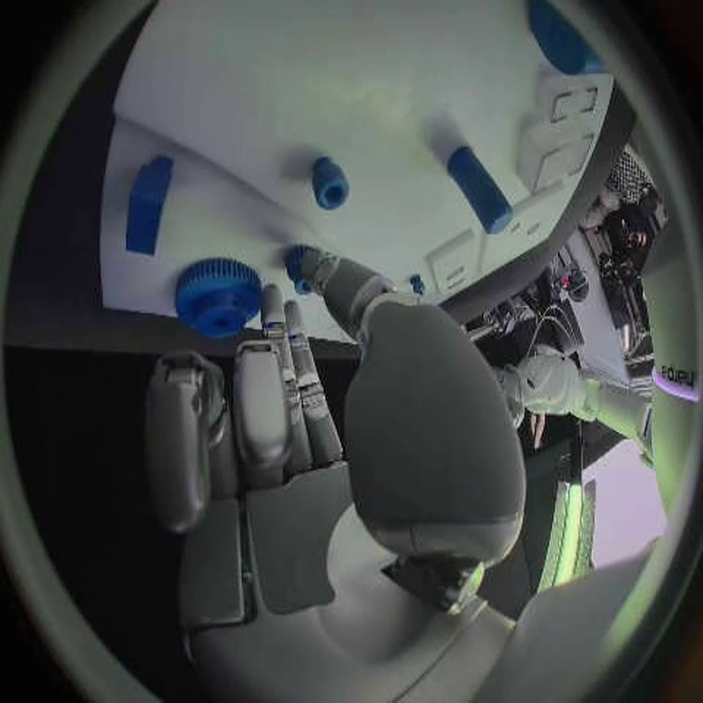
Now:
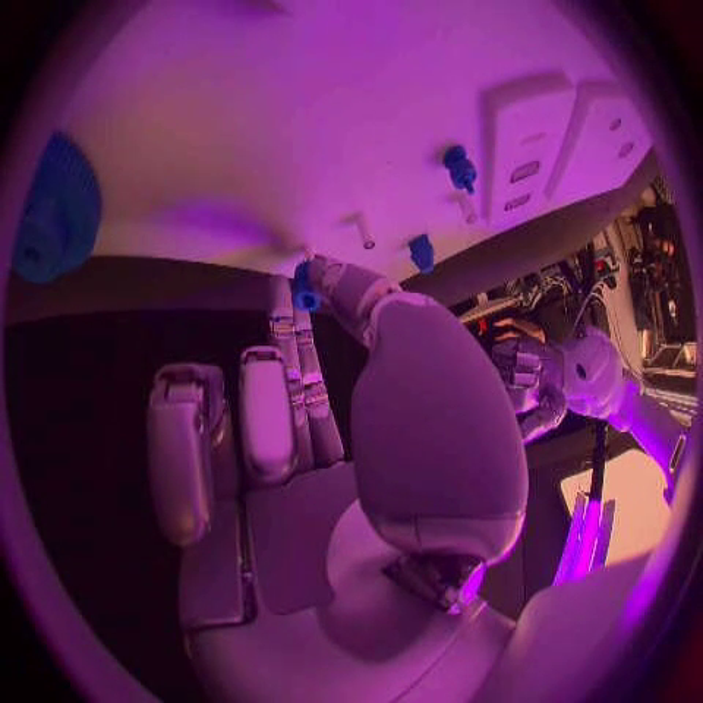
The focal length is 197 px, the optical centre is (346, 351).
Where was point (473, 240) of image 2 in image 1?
[435, 304]
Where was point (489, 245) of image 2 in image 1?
[448, 303]
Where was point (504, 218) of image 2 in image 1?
[452, 290]
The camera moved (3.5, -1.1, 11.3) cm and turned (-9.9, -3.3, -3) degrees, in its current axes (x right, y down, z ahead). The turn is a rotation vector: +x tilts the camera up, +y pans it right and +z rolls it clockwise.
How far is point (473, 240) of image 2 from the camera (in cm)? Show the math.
Same point in image 1: (435, 304)
Lens distortion: too large to triangulate
Depth ≈ 17.9 cm
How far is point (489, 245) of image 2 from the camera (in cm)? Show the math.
Same point in image 1: (448, 303)
Lens distortion: too large to triangulate
Depth ≈ 19.5 cm
